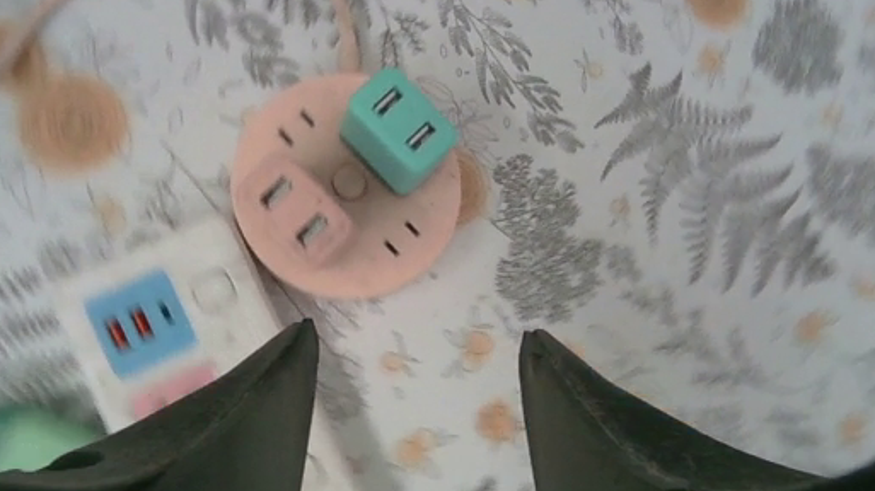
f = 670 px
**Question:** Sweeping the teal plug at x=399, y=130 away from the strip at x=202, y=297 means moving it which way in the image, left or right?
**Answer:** right

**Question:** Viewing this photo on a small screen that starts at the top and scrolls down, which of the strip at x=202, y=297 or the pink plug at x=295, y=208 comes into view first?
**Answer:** the pink plug

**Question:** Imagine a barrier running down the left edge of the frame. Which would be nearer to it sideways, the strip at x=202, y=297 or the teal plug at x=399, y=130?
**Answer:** the strip

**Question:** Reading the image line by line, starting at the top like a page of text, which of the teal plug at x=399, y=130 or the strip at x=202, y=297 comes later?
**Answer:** the strip

